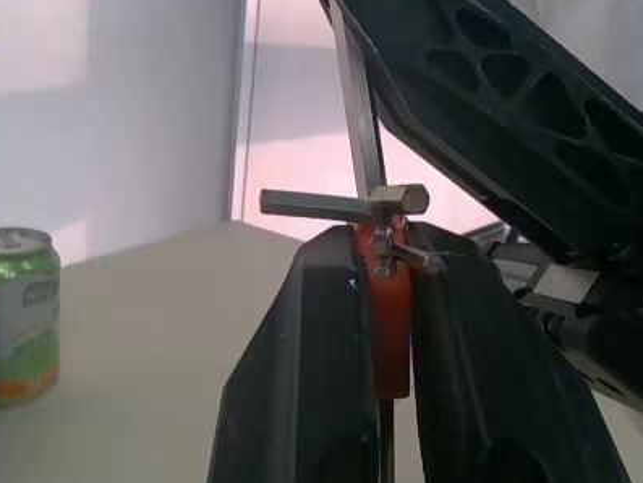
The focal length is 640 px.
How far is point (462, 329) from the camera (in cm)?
6.8
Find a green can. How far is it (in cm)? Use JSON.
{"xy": [7, 265], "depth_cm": 42.7}
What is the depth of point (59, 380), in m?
0.48
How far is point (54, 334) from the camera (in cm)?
46.6
